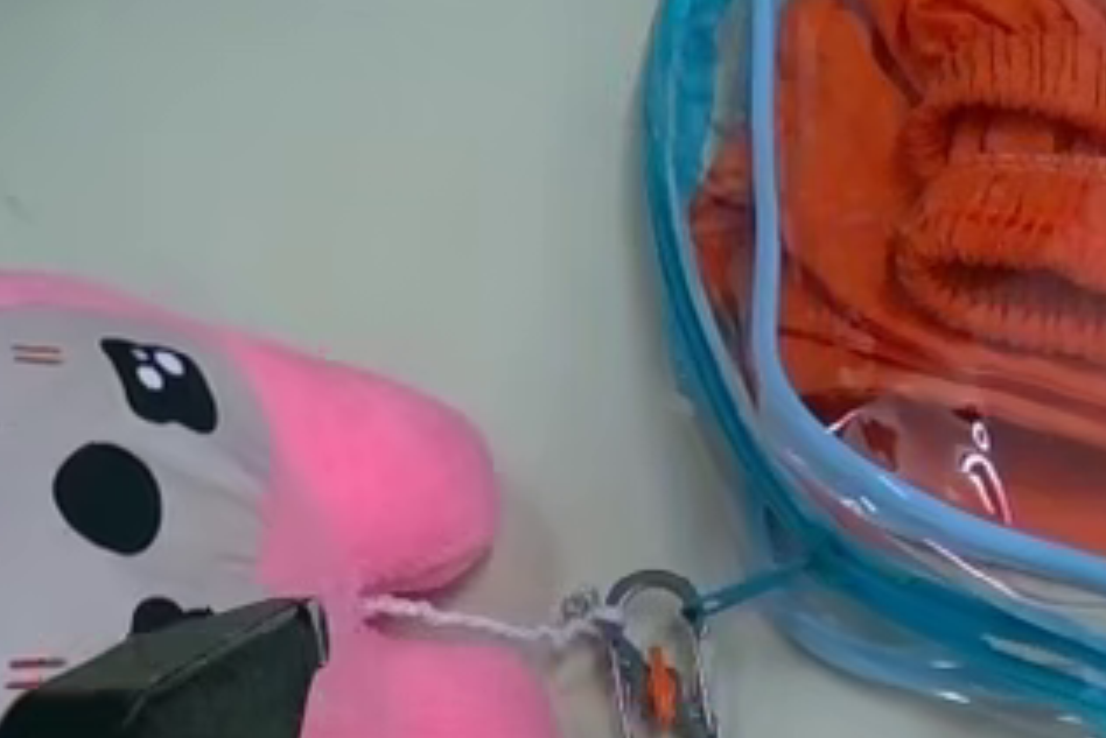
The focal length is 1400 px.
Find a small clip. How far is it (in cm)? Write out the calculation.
Position in the image: (663, 697)
Edges: (614, 698), (708, 694)
Apparent span = sqrt((708 - 614)**2 + (698 - 694)**2) = 94 px
Actual span ~ 1.2 cm
Depth = focal length * actual span / apparent span = 1400 * 1.2 / 94 = 17.9 cm
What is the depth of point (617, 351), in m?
0.22
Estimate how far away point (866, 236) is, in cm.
20.7
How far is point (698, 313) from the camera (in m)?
0.19
